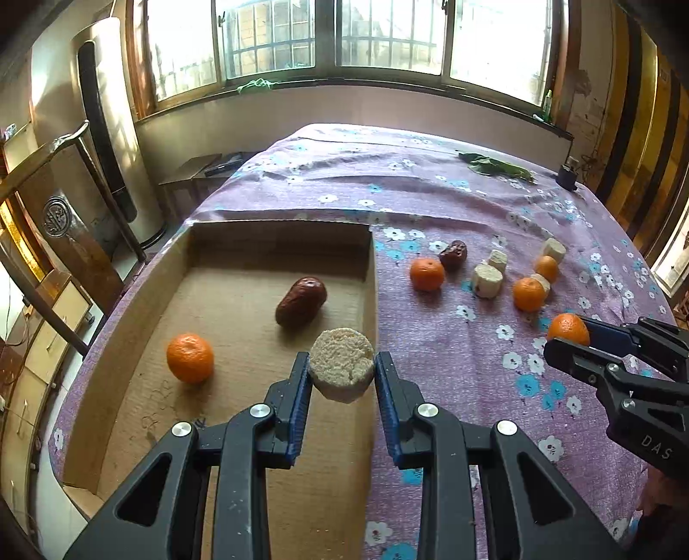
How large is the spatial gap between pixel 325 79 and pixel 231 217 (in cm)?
115.1

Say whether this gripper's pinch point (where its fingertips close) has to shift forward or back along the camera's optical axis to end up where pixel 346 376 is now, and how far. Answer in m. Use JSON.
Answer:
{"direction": "back", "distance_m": 0.031}

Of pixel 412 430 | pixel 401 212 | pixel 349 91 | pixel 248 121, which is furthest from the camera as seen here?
pixel 248 121

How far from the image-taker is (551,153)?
96.1 centimetres

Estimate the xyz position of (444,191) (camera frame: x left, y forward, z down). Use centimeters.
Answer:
(-15.5, 37.1, -15.4)

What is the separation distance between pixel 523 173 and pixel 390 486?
2.108 feet

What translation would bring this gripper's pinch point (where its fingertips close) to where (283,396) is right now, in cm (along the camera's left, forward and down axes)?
(2.1, -4.2, 0.3)

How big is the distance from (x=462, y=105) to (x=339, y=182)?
108.3 cm

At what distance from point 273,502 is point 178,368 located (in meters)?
0.11

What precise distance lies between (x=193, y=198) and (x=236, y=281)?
1295 mm

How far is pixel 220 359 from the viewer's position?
0.618ft

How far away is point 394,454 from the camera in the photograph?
2.73 inches

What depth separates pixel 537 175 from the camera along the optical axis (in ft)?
1.67

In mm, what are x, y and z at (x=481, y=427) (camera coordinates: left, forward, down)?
(-46, 71, 46)

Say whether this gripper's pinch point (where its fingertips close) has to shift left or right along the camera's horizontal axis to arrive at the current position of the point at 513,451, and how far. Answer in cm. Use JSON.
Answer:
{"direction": "right", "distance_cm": 4.9}

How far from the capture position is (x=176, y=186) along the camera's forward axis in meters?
1.17

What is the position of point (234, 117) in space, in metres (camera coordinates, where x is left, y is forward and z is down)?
(0.628, 1.177, -0.982)

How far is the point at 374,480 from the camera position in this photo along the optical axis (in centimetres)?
13.9

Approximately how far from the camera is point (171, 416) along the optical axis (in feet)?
0.50

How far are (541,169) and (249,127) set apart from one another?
1412 millimetres

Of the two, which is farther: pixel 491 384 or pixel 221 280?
pixel 221 280

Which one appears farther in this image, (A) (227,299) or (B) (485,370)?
(A) (227,299)

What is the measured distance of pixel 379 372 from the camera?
0.10m

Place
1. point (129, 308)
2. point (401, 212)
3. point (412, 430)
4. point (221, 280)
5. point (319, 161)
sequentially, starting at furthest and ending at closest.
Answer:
point (319, 161) > point (401, 212) > point (221, 280) > point (129, 308) > point (412, 430)

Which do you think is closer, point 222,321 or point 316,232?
point 222,321

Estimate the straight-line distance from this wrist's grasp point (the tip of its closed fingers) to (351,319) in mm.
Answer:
93

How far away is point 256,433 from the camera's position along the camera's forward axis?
0.07 metres
